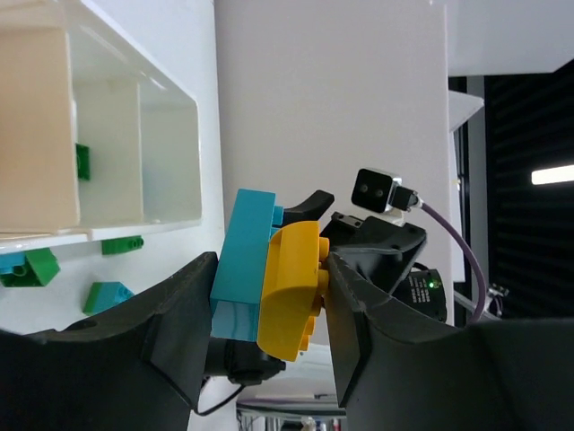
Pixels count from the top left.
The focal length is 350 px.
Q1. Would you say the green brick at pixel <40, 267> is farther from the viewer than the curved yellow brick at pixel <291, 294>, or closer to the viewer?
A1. farther

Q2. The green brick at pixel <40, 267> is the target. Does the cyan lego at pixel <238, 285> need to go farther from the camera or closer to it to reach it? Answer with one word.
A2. farther

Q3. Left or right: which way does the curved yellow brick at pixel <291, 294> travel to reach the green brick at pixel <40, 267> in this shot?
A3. left

